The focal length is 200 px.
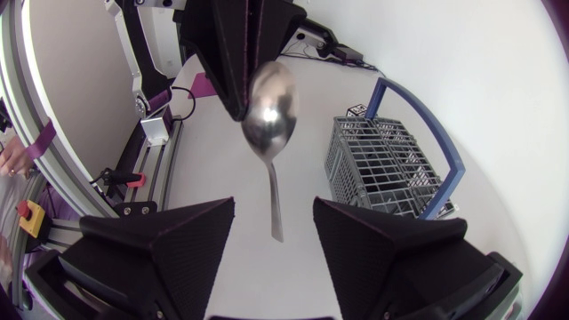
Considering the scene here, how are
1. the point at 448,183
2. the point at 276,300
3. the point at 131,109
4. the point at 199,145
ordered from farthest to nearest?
1. the point at 131,109
2. the point at 199,145
3. the point at 276,300
4. the point at 448,183

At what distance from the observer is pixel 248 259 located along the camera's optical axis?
10.76 inches

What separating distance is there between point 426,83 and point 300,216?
0.752 m

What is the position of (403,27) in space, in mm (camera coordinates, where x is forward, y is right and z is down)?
(652, 571, -553)

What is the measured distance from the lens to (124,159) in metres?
1.420

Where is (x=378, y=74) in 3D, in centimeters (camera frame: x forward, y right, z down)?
(88.7, 51.9, -38.6)

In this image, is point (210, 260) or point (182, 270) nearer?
point (182, 270)

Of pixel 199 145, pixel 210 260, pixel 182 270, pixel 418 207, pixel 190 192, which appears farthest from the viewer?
pixel 199 145

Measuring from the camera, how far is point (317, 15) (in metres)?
1.409

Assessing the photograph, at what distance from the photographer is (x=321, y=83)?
734mm

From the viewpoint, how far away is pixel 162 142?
15.82 inches

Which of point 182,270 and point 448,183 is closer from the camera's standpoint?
point 182,270

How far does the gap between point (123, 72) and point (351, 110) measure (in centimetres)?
199.5

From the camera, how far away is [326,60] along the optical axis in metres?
0.955

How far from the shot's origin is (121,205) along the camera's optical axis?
270 millimetres

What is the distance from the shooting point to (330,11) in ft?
3.985

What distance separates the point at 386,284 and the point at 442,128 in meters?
0.203

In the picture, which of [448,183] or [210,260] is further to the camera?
[448,183]

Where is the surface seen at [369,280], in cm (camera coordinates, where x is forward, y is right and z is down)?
(5.3, 3.2, 4.4)

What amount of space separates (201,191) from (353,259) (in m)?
0.348

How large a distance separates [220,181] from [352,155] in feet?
0.818

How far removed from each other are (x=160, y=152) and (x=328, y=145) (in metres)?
0.384

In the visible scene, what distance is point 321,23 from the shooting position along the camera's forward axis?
1388mm
